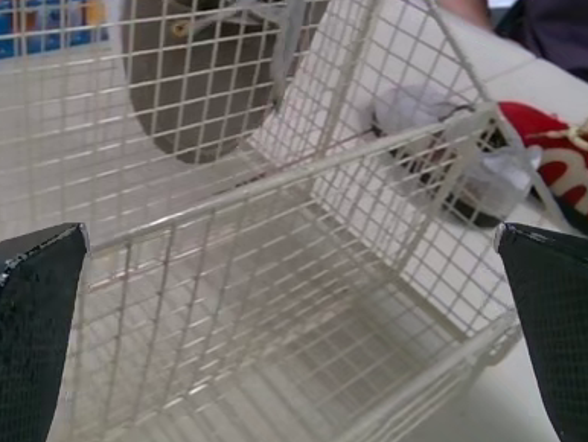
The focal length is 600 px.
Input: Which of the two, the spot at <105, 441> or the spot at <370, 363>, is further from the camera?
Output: The farther one is the spot at <370, 363>.
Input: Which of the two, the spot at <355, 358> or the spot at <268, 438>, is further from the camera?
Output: The farther one is the spot at <355, 358>.
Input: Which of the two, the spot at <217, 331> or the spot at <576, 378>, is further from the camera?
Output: The farther one is the spot at <217, 331>.
